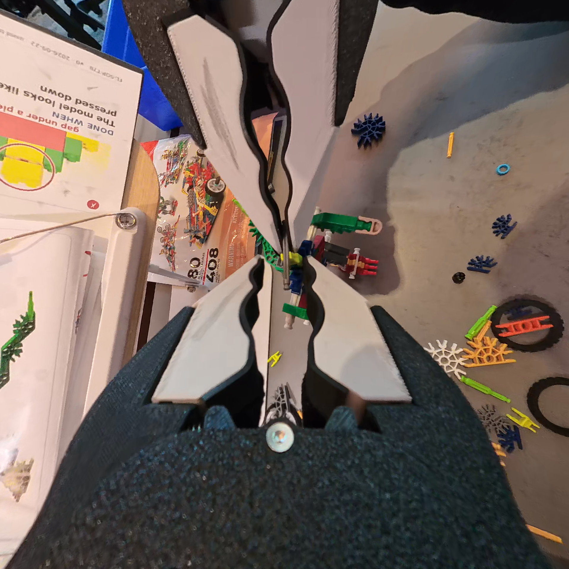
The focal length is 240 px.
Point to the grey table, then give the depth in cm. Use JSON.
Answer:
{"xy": [461, 215], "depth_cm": 23.7}

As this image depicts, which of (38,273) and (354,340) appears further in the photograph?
(38,273)

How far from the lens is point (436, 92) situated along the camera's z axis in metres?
0.260

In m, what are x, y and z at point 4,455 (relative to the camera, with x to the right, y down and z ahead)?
(-0.160, 0.098, 0.137)

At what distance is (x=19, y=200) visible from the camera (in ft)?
0.495

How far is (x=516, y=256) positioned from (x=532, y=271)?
0.056 ft

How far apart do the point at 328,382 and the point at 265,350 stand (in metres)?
0.239

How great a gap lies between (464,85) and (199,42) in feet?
0.974

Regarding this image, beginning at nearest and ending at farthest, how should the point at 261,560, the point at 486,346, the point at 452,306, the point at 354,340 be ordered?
the point at 261,560
the point at 354,340
the point at 486,346
the point at 452,306

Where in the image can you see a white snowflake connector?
[444,358]

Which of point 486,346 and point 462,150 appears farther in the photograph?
point 462,150

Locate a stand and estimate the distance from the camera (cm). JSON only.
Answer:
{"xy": [61, 138], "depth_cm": 15.9}

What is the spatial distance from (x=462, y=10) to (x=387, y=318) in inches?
10.37

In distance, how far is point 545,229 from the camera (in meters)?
0.212

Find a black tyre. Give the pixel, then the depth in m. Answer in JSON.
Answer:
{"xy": [496, 326], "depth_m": 0.209}

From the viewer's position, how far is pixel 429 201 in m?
0.250

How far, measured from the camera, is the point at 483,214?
0.757 ft

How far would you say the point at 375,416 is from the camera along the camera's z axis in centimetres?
5.9

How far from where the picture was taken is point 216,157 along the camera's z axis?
110 mm

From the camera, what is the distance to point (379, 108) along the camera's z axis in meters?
0.282

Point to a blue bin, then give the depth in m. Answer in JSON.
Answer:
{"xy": [156, 102], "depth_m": 0.352}

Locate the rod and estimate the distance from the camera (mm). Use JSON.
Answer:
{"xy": [286, 268], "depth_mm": 135}

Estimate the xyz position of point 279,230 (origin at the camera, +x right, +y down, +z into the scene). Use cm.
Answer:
(-0.2, -2.9, 12.9)
